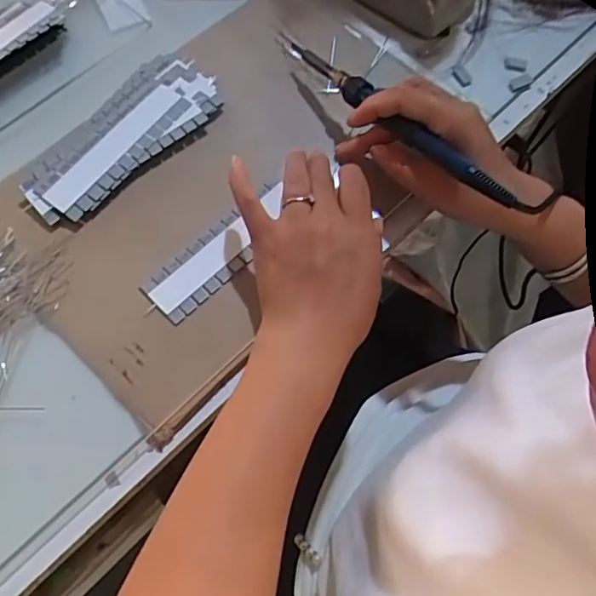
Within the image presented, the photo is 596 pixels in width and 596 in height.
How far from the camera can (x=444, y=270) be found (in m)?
0.86

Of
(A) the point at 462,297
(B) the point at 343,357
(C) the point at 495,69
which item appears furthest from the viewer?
(A) the point at 462,297

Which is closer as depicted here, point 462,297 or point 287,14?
point 287,14

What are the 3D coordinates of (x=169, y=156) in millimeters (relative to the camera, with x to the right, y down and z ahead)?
(-96, -106, 430)

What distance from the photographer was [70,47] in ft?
1.52

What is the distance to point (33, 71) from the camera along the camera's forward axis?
1.497ft

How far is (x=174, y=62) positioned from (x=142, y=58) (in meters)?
0.03

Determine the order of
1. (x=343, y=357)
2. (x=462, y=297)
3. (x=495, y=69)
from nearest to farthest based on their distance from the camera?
(x=343, y=357)
(x=495, y=69)
(x=462, y=297)

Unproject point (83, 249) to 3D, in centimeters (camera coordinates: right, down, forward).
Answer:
(-15.1, -3.5, 40.8)

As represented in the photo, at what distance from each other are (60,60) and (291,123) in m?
0.19

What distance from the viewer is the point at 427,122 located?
370 mm

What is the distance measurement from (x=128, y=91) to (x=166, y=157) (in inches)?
2.62

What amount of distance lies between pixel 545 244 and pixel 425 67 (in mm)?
183

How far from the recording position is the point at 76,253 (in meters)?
0.40

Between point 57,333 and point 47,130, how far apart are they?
167mm

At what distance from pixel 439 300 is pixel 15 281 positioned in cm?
61.8

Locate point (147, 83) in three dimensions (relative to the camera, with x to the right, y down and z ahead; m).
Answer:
(-0.116, -0.165, 0.446)

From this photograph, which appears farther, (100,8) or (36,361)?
(100,8)

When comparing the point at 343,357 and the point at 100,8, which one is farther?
the point at 100,8

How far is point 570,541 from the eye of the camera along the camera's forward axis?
20.2 centimetres

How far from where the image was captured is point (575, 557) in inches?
7.70

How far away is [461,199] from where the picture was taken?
380 millimetres

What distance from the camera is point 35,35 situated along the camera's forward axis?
1.466ft
